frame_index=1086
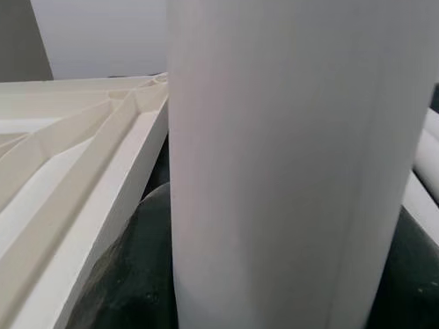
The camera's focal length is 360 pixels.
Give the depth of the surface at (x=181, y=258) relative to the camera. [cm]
5.8
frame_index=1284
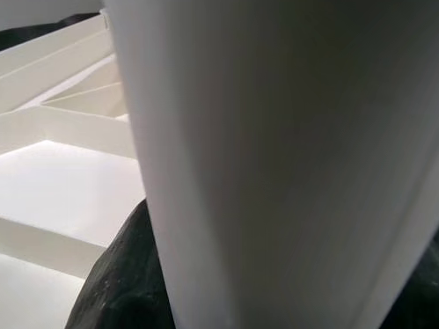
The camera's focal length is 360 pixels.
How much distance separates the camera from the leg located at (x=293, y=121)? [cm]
4.9
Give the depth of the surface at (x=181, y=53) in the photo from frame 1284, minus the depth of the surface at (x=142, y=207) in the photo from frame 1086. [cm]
-2.3
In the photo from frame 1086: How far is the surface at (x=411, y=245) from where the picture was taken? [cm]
6.3
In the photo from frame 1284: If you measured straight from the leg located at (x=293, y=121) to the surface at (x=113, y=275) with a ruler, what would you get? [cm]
4.0
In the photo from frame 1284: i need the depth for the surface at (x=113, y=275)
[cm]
6.1
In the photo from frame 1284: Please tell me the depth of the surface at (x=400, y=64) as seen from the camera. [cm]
4.6
